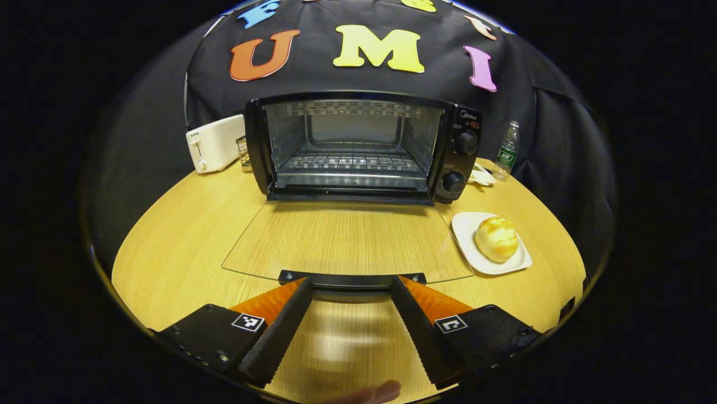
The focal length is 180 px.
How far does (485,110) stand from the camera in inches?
19.43

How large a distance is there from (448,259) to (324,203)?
205 millimetres

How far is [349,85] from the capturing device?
0.470 meters

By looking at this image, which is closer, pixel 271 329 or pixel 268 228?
pixel 271 329

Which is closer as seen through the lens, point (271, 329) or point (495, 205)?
point (271, 329)

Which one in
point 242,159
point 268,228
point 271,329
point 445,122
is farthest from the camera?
point 242,159

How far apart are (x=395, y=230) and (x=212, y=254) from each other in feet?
0.862

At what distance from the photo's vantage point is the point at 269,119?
200 millimetres

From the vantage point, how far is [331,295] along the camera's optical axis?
144mm

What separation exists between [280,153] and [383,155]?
21.8 centimetres

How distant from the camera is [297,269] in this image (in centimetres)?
18.1

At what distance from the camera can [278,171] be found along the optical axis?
0.263 m

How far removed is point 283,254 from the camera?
198mm

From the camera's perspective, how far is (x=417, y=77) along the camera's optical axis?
0.450 m

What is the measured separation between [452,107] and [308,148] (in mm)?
318

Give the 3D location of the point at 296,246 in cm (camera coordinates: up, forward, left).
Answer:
(-5.8, 21.0, 7.5)

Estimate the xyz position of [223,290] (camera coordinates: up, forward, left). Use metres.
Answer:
(-0.112, 0.141, 0.155)

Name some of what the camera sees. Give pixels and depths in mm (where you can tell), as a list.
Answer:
- black electric oven (456, 163): 218 mm
- white toaster (215, 142): 324 mm
- golden bun (497, 239): 169 mm
- white plate (468, 224): 242 mm
- water bottle (507, 151)
